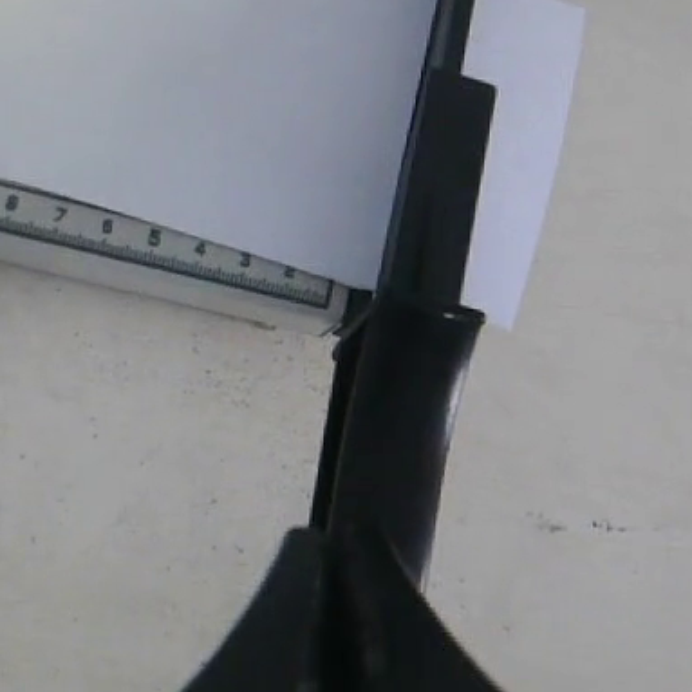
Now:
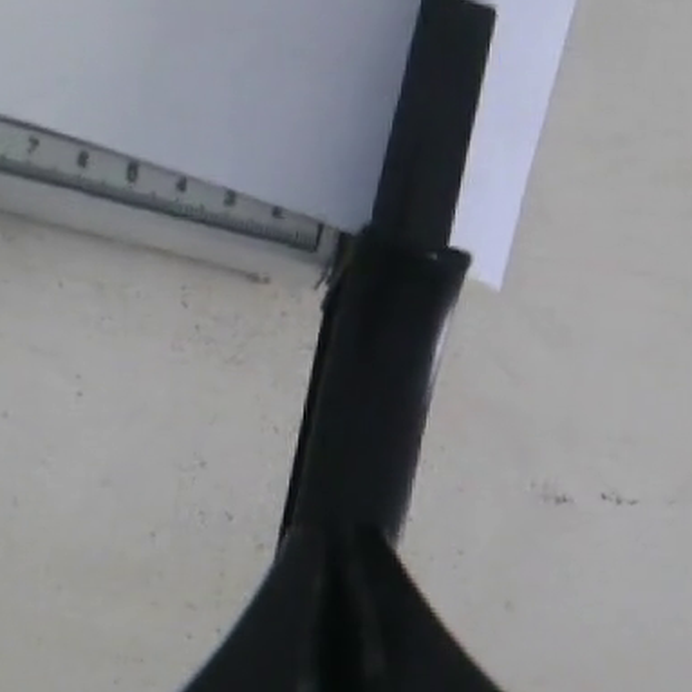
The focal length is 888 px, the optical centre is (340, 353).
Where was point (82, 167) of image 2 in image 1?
[106, 233]
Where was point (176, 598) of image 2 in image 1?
[192, 631]
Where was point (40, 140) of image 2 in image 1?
[68, 209]
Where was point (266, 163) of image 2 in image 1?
[278, 226]
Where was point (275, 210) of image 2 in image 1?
[287, 270]
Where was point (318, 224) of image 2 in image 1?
[329, 282]
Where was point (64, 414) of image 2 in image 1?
[82, 458]
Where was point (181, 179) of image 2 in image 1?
[200, 244]
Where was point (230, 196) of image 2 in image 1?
[245, 258]
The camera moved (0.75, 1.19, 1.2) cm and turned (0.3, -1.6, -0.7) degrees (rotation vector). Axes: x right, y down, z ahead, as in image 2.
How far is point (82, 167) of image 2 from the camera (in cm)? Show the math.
In image 1: (106, 233)
Lens distortion: small
Without the rotation = (106, 233) rotated by (-0.3, 1.6, 0.7) degrees = (134, 236)
Disparity in y = 236 - 167 = 69 px
Pixels from centre = 236 - 353 = -117 px
Depth = (focal length * move down - pixels from centre * move ahead) / disparity = (888 * 1.19 - (-117) * 1.2) / 69 = (1056.72 - (-140.4)) / 69 = 1197.12 / 69 = 17.3 cm
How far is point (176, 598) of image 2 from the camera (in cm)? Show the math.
In image 1: (192, 631)
Lens distortion: small
Without the rotation = (192, 631) rotated by (-0.3, 1.6, 0.7) degrees = (214, 633)
Disparity in x = 214 - 176 = 38 px
Pixels from centre = 214 - 340 = -126 px
Depth = (focal length * move right - pixels from centre * move ahead) / disparity = (888 * 0.75 - (-126) * 1.2) / 38 = (666 - (-151.2)) / 38 = 817.2 / 38 = 21.5 cm
